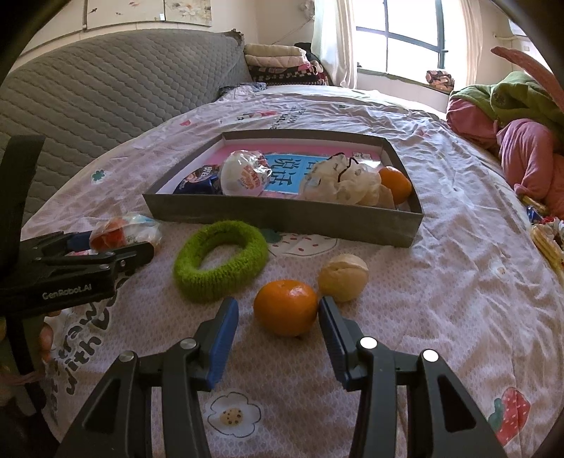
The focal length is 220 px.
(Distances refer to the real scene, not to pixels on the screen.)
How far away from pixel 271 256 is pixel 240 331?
0.066m

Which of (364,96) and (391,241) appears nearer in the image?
(391,241)

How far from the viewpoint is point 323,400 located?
3.70 inches

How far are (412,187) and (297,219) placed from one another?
0.411 ft

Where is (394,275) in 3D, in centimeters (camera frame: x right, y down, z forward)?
(8.9, 2.3, 15.1)

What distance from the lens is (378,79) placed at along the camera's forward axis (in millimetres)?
1823

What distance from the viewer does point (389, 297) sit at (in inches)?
5.39

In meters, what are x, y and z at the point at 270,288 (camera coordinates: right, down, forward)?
(-0.005, 0.024, 0.122)

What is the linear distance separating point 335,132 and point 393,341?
13.02 inches

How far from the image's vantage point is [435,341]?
0.347 ft

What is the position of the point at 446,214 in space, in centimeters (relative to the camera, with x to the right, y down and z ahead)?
(19.7, -3.8, 19.9)

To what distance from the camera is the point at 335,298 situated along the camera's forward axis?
13.2 centimetres

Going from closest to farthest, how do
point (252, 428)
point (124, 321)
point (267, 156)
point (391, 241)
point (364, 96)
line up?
point (252, 428), point (124, 321), point (391, 241), point (267, 156), point (364, 96)

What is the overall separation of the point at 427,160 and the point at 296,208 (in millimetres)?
324

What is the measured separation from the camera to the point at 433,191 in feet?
0.785

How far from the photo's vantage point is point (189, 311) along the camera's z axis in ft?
0.454

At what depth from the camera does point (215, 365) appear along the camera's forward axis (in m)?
0.071

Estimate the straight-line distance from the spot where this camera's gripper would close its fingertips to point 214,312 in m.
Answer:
0.046

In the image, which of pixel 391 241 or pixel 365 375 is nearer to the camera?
pixel 365 375

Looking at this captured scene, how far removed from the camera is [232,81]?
118.1cm

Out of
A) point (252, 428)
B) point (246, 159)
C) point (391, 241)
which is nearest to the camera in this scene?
point (252, 428)

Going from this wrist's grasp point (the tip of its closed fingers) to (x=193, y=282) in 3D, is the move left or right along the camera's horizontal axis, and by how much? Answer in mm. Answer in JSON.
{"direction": "left", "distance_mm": 56}

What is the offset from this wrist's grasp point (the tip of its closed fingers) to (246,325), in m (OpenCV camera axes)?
(-0.023, 0.014, 0.002)

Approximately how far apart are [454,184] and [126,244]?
446mm

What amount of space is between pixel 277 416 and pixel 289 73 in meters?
2.004

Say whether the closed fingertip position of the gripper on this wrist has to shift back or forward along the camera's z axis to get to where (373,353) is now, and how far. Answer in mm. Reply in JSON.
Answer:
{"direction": "back", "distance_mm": 62}

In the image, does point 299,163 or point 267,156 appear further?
point 267,156
